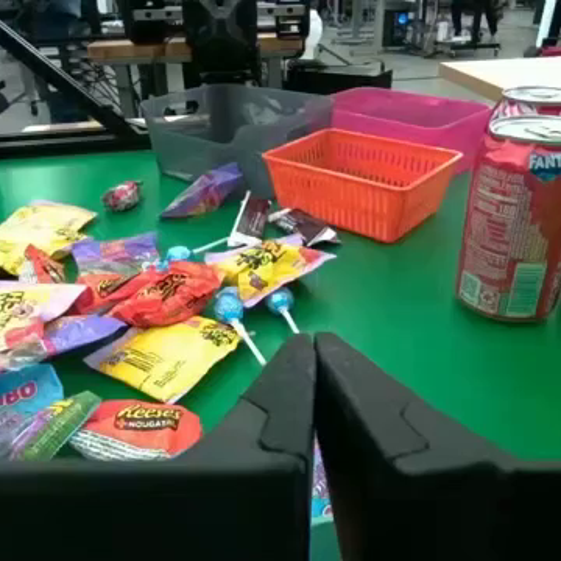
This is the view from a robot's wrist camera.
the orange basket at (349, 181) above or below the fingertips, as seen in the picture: above
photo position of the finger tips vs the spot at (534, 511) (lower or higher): higher
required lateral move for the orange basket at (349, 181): right
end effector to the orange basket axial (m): 0.310
